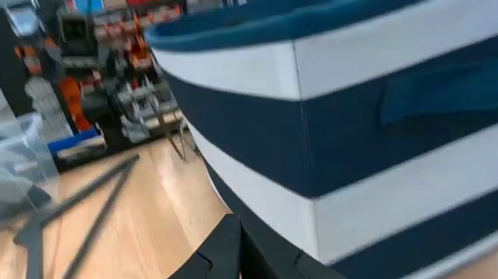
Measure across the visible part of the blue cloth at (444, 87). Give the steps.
True span ≈ 2.4 cm
Opposite edges: (442, 67), (448, 113)
Apparent span = √((448 − 442)² + (113 − 67)²) = 46 px
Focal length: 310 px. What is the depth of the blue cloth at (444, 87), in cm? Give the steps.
Distance = focal length × true span / apparent span = 310 × 2.4 / 46 = 16.2 cm
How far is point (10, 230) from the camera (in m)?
0.556
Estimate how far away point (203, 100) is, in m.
0.241
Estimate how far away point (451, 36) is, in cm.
15.3
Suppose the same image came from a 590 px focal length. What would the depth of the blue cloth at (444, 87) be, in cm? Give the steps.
Distance = focal length × true span / apparent span = 590 × 2.4 / 46 = 30.8 cm
